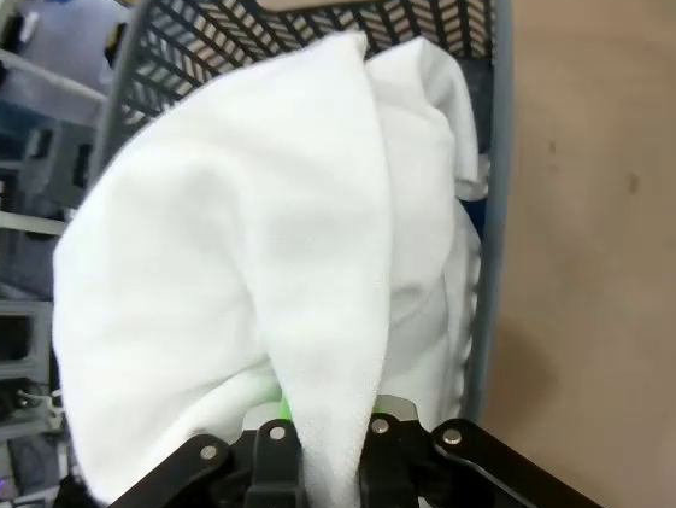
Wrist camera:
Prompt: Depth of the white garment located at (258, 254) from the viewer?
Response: 11.9 cm

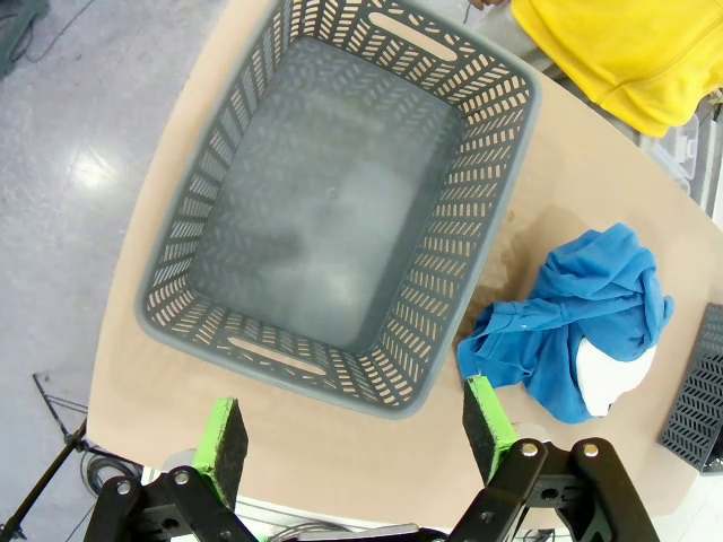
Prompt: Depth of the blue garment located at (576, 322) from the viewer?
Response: 38.1 cm

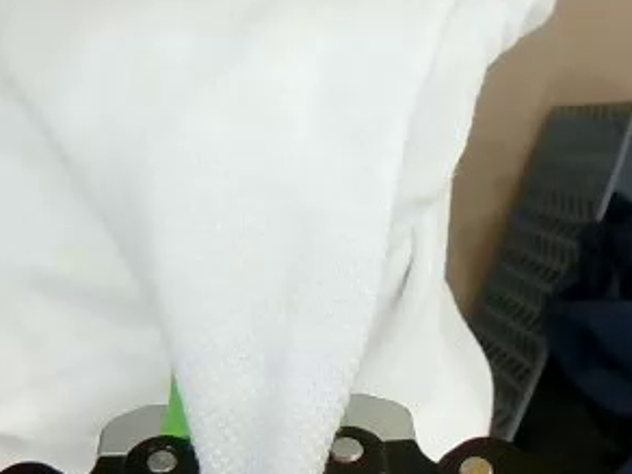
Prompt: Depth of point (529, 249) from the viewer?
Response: 57.6 cm

